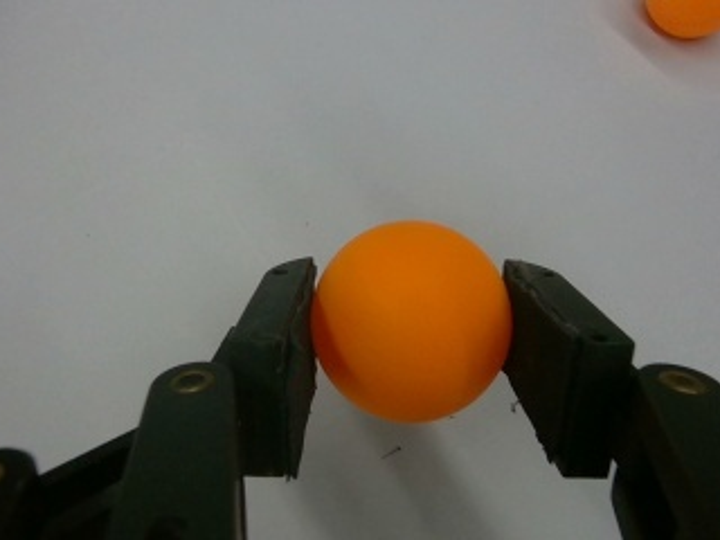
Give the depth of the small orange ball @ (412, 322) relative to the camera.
71mm
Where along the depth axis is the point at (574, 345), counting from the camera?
65mm
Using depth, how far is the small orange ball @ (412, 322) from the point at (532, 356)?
21mm
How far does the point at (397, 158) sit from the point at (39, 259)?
118mm
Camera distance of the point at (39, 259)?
150mm
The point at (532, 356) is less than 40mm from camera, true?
no
